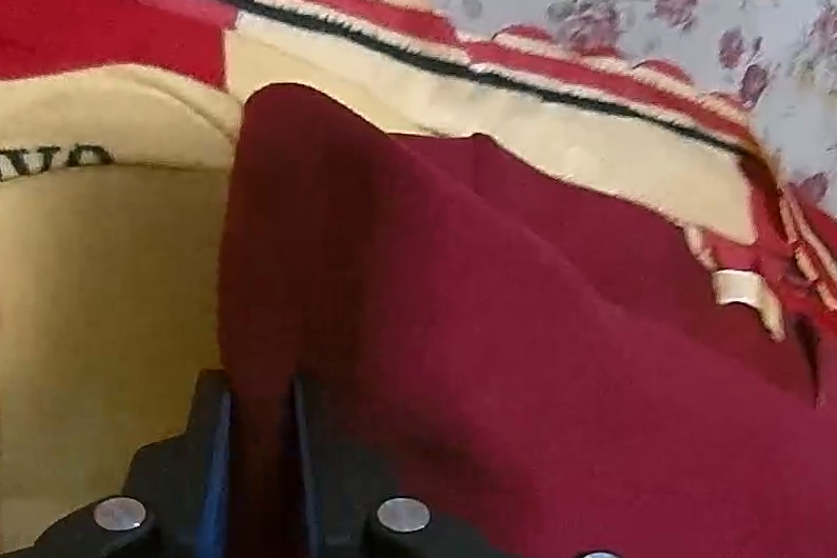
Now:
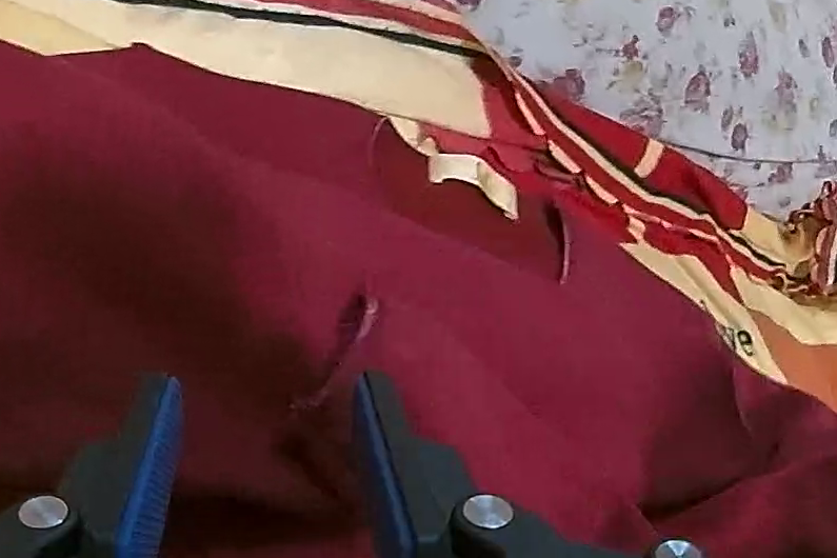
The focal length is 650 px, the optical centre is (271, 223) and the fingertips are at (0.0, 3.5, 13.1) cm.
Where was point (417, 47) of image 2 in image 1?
[697, 143]
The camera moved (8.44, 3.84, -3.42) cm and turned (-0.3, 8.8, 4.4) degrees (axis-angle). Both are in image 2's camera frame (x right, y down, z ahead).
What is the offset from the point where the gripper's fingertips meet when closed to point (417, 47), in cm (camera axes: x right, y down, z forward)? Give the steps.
In image 1: (697, 143)
Lens distortion: too large to triangulate
Depth by eye ≈ 32.5 cm
Right of the camera ≈ 7.6 cm
Down from the camera ≈ -9.2 cm
From the fingertips = (right, down, depth) − fingertips = (7.6, -9.2, 32.5) − (0.0, 3.5, 13.1) = (7.6, -12.7, 19.4) cm
Would the fingertips close on that exact spot? no
